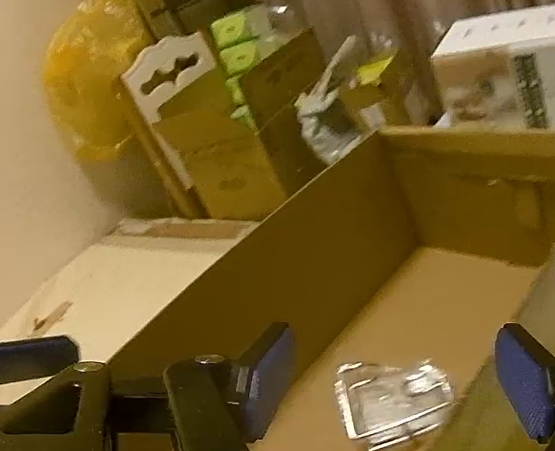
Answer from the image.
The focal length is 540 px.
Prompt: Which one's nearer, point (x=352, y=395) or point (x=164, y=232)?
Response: Point (x=352, y=395).

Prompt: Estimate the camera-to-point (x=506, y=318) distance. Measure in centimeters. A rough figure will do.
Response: Approx. 39 cm.

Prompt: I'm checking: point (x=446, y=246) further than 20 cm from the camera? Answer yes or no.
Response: Yes.

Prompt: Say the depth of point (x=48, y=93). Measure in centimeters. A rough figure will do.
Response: Approx. 149 cm.

